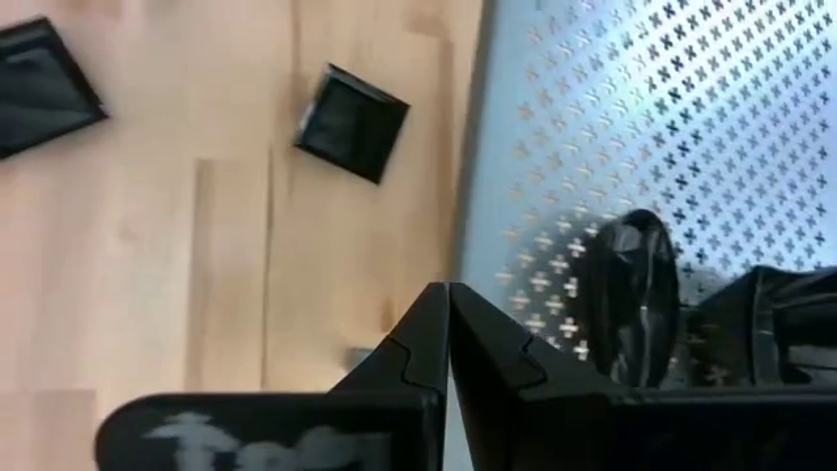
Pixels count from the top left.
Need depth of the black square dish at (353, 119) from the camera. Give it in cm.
about 29.7 cm
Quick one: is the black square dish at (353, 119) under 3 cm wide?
no
